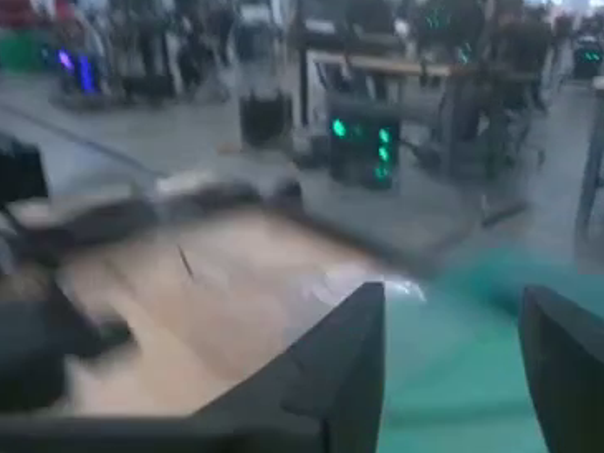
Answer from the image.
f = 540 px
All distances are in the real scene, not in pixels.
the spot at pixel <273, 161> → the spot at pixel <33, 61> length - 2.91 meters
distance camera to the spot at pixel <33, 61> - 5.45 meters
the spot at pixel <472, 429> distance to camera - 0.35 meters
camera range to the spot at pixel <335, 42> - 3.47 meters
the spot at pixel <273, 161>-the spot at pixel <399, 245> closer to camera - the spot at pixel <399, 245>
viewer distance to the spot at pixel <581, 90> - 4.36 meters
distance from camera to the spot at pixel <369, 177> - 3.60 meters
